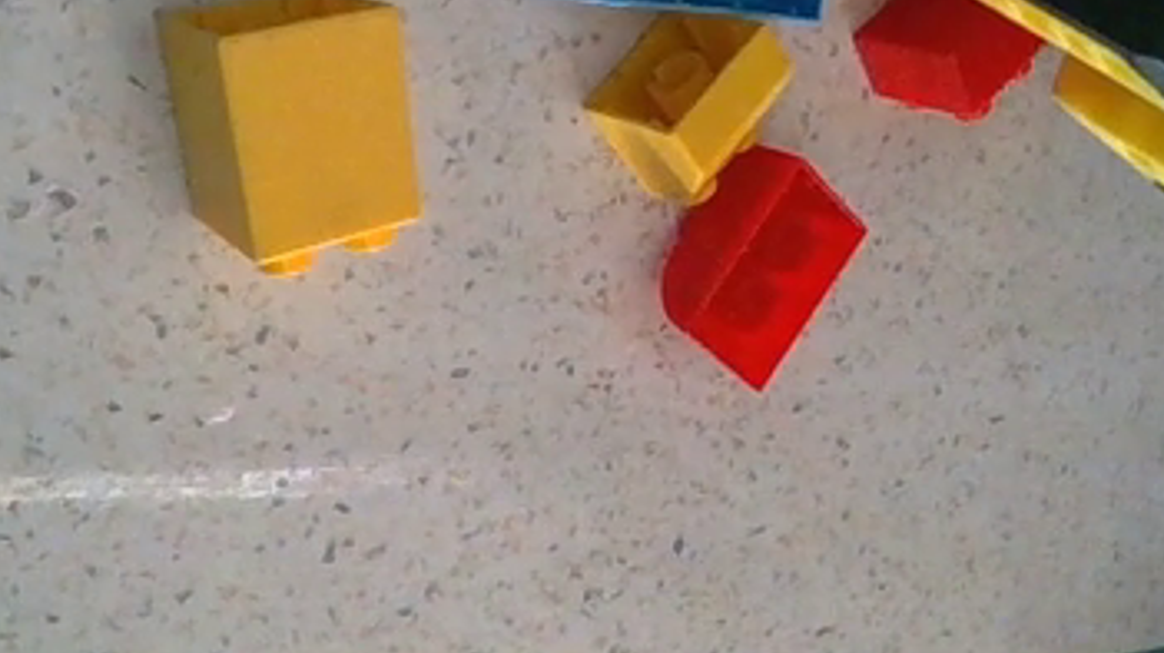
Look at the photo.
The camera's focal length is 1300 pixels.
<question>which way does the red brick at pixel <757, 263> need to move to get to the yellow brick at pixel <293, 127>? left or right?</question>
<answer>left</answer>
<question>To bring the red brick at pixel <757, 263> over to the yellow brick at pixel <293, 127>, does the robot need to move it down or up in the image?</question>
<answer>up</answer>
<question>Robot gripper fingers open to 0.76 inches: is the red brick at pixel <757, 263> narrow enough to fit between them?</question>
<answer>no</answer>
